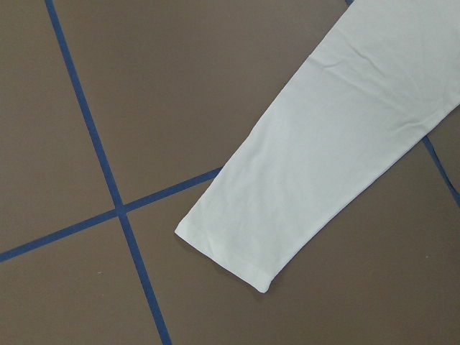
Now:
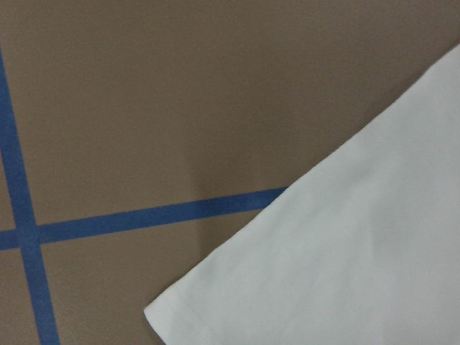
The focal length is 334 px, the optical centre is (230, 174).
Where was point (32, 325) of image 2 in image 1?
[128, 249]
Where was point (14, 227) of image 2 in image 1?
[114, 207]
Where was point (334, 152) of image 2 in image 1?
[239, 146]
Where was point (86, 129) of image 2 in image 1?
[136, 162]
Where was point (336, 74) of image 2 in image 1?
[231, 116]
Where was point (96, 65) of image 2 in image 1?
[136, 137]
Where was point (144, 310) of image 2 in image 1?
[174, 231]
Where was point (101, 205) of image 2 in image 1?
[148, 191]
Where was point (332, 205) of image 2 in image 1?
[244, 168]
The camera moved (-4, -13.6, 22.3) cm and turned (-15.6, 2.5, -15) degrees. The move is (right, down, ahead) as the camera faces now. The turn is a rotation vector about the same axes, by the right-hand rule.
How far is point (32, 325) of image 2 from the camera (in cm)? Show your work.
Match in image 1: (128, 249)
Lens distortion: small
Without the rotation = (128, 249) rotated by (15.6, -2.5, 15) degrees = (109, 127)
Disparity in y = 127 - 325 = -198 px
Pixels from centre = 127 - 174 = -47 px
Depth = (focal length * move down - pixels from centre * move ahead) / disparity = (334 * (-13.6) - (-47) * 22.3) / (-198) = (-4542.4 - (-1048.1)) / (-198) = -3494.3 / (-198) = 17.6 cm
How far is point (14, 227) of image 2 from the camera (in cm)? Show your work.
Match in image 1: (114, 207)
Lens distortion: small
Without the rotation = (114, 207) rotated by (15.6, -2.5, 15) degrees = (102, 81)
Disparity in y = 81 - 227 = -146 px
Pixels from centre = 81 - 174 = -93 px
Depth = (focal length * move down - pixels from centre * move ahead) / disparity = (334 * (-13.6) - (-93) * 22.3) / (-146) = (-4542.4 - (-2073.9)) / (-146) = -2468.5 / (-146) = 16.9 cm
